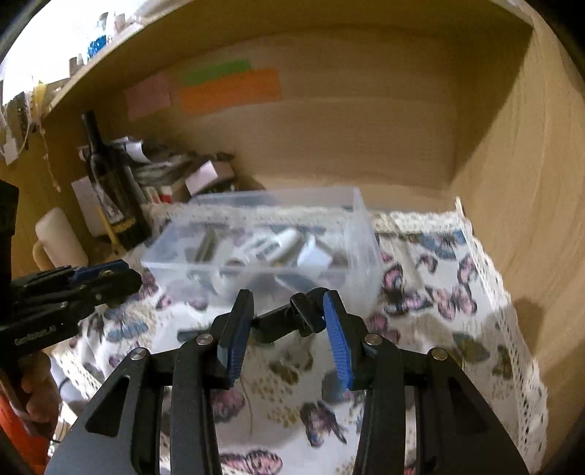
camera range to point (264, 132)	15 inches.
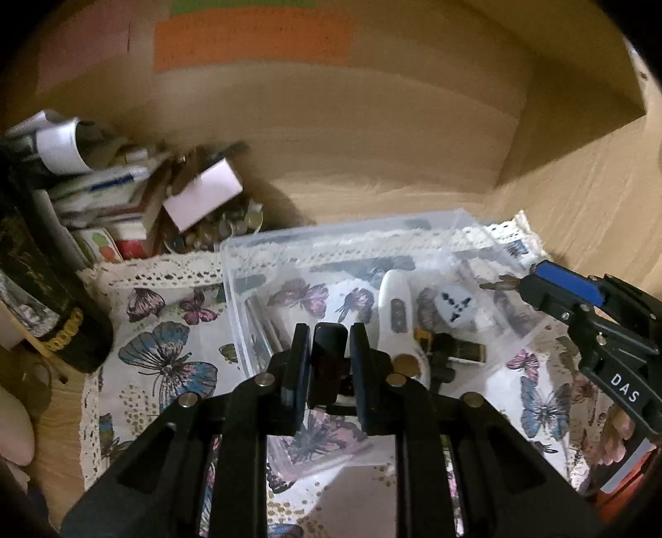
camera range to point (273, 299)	9 inches.
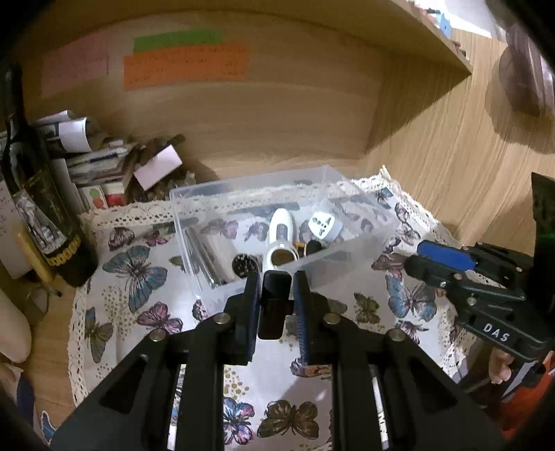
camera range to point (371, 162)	19 inches.
